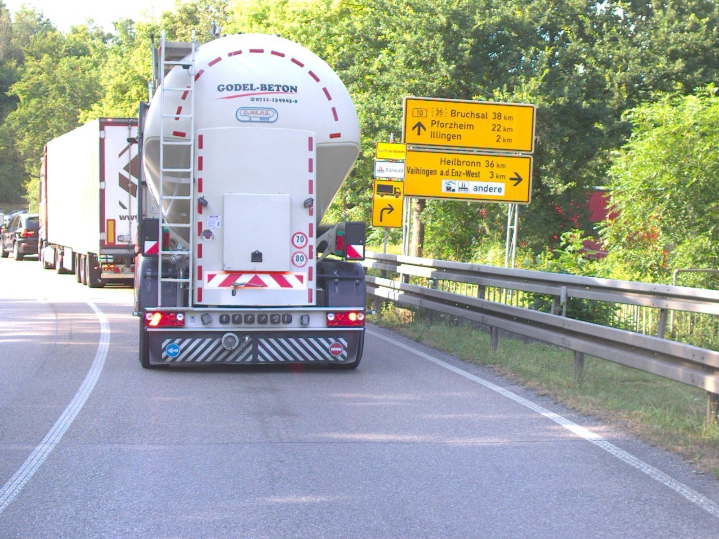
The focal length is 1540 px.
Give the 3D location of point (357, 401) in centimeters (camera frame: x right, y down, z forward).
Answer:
(-2, 124, 1448)

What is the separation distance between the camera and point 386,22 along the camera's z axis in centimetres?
3993

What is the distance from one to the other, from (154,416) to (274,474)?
129 inches

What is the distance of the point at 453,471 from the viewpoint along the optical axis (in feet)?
33.4

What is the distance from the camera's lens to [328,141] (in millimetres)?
17210

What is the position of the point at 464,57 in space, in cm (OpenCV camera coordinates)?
(254, -508, 3709)

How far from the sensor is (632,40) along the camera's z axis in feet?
125

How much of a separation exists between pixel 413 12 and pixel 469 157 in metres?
7.66

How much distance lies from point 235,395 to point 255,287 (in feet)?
6.67

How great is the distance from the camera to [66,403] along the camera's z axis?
548 inches

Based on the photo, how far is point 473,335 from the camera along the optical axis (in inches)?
862

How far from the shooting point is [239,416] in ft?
43.3

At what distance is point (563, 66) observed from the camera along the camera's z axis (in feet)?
127

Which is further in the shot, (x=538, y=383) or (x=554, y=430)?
(x=538, y=383)

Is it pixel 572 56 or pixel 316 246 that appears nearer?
pixel 316 246

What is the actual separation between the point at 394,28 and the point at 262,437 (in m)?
28.7

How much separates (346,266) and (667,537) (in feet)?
31.4

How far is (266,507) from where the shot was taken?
8.75 m

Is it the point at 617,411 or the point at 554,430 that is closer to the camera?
the point at 554,430

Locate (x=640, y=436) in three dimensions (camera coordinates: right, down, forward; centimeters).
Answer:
(217, 128, 1189)

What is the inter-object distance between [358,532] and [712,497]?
2.40 metres

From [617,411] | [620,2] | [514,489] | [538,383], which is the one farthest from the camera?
[620,2]

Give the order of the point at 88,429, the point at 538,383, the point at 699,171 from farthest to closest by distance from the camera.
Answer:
1. the point at 699,171
2. the point at 538,383
3. the point at 88,429
